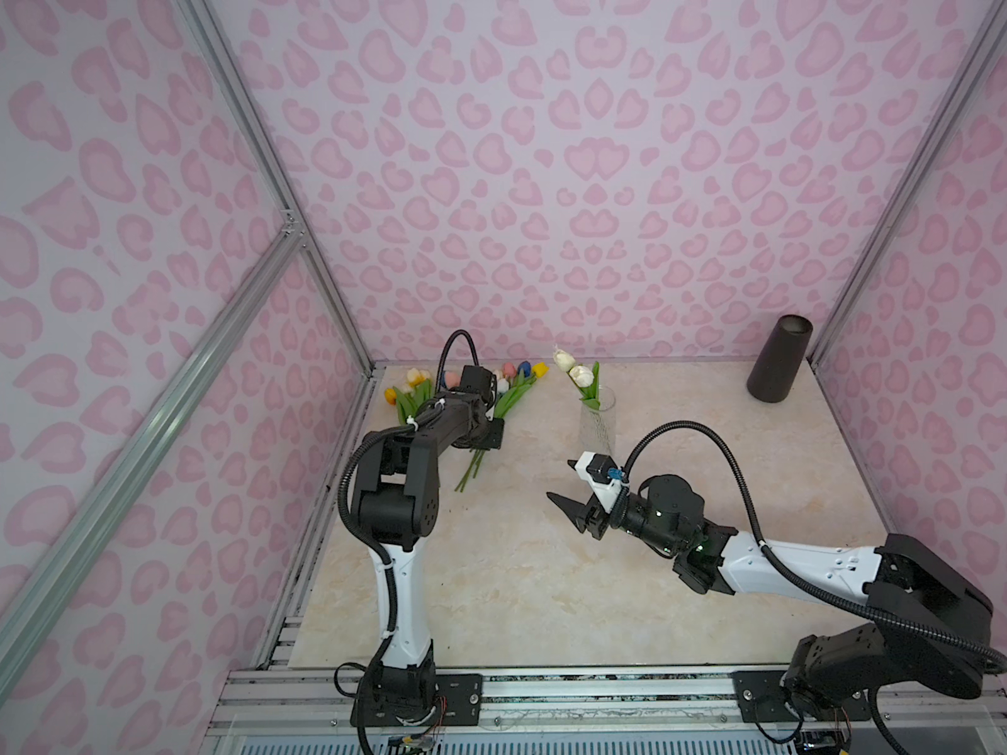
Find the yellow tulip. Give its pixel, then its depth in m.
(537, 372), 1.176 m
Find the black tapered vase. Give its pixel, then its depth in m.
(774, 372), 1.100 m
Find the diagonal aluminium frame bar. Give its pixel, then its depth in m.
(227, 318), 0.746 m
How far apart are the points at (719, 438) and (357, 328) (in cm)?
93.0
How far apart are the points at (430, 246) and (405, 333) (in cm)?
26.8
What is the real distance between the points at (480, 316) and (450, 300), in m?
0.08
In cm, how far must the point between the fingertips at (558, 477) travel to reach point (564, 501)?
5.9
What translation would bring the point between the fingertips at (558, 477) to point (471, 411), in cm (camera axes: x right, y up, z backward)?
-14.5, 10.6, -2.9
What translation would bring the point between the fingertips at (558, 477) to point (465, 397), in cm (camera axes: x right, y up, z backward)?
-15.5, 12.9, -3.1
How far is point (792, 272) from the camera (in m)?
1.07
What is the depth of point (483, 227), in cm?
98.1
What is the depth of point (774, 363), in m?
1.10
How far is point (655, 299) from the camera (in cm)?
112.4
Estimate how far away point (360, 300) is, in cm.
110.4
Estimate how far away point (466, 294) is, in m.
1.11
